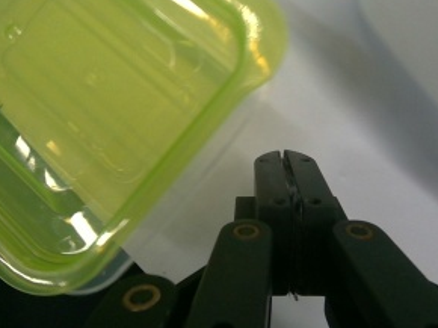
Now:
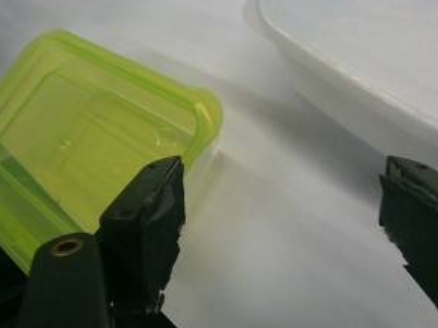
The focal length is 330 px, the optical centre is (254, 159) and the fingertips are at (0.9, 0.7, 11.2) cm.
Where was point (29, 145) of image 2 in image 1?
out of view
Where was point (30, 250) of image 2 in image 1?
out of view
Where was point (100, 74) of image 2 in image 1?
out of view
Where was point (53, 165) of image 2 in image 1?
out of view
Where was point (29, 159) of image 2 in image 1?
out of view
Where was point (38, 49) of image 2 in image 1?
out of view
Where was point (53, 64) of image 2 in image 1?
out of view
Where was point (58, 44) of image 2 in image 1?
out of view
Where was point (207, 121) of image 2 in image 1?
[257, 54]
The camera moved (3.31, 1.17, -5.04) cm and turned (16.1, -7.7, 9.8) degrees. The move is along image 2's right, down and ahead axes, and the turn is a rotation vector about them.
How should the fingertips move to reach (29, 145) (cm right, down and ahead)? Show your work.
Match in image 1: out of view, so can't triangulate
Estimated depth ~ 22.2 cm
Right of the camera ~ -15.3 cm
Down from the camera ~ -1.0 cm
From the fingertips = (right, down, depth) - fingertips = (-15.3, -1.0, 22.2) - (0.9, 0.7, 11.2) = (-16.2, -1.7, 11.0) cm
Between the fingers? no
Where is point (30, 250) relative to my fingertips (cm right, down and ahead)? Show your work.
Match in image 1: out of view, so can't triangulate
Estimated depth ~ 15.7 cm
Right of the camera ~ -10.8 cm
Down from the camera ~ 4.4 cm
From the fingertips = (right, down, depth) - fingertips = (-10.8, 4.4, 15.7) - (0.9, 0.7, 11.2) = (-11.7, 3.7, 4.5) cm
Between the fingers? no
